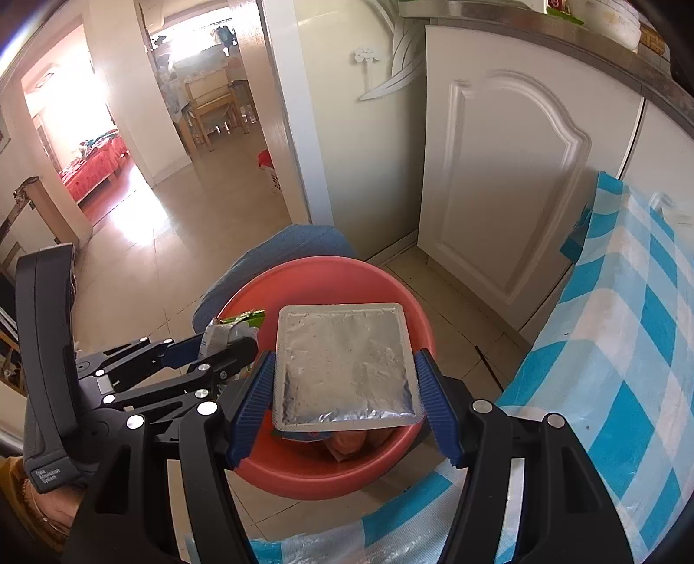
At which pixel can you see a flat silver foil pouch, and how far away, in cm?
(345, 369), 11.8 cm

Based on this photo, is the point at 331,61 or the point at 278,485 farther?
the point at 331,61

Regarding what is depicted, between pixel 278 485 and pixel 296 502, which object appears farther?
pixel 296 502

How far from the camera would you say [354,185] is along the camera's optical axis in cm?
62.3

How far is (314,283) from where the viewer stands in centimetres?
29.2

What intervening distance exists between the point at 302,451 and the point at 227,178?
66.80 inches

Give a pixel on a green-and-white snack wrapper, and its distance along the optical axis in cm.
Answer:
(230,332), 16.5 cm

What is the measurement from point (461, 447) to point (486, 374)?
698mm

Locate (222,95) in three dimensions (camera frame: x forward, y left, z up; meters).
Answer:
(1.610, 1.055, 1.603)

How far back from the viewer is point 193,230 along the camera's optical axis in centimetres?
122.8

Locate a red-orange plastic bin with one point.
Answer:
(404, 304)

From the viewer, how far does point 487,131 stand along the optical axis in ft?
1.239

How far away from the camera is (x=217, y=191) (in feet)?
4.688

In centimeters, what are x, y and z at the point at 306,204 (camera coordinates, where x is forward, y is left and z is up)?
(55.7, 9.2, 17.9)

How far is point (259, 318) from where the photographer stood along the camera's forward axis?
0.583 ft

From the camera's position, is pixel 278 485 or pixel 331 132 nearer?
pixel 278 485

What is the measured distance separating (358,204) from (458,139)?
1.031 ft

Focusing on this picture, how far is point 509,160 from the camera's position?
1.244 ft

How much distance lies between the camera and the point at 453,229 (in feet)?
2.039

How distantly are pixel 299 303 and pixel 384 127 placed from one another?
1.574 feet
